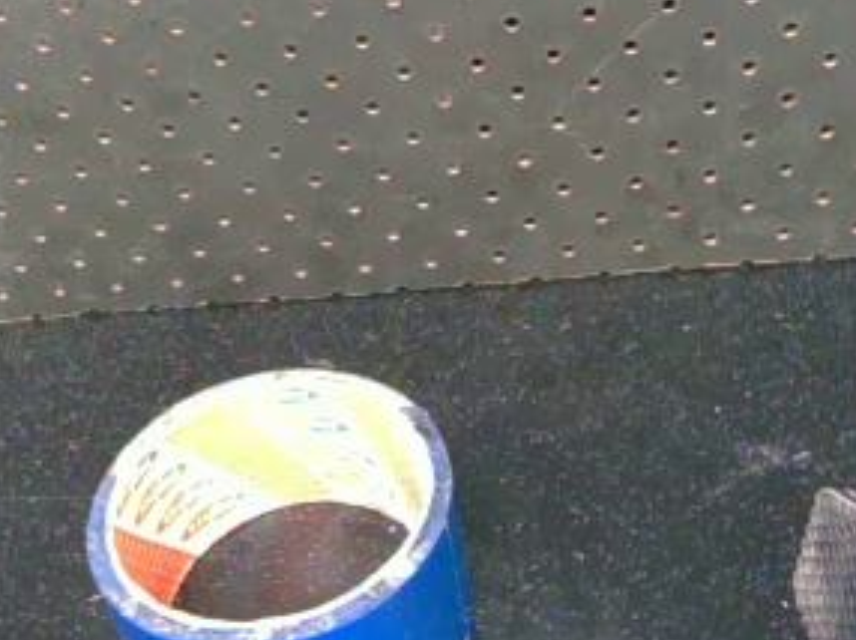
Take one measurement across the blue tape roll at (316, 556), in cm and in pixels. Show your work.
True size ≈ 8.8 cm
Endpoints: (98, 585), (460, 537)
Apparent size = √((460 - 98)² + (585 - 537)²) = 365 px
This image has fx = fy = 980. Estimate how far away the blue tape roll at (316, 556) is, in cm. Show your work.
Depth = focal length · true size / apparent size = 980 · 8.8 / 365 = 23.6 cm
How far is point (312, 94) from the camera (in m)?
0.35
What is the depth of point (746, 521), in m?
0.27
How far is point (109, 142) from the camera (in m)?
0.37
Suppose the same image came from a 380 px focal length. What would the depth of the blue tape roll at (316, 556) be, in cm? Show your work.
Depth = focal length · true size / apparent size = 380 · 8.8 / 365 = 9.2 cm
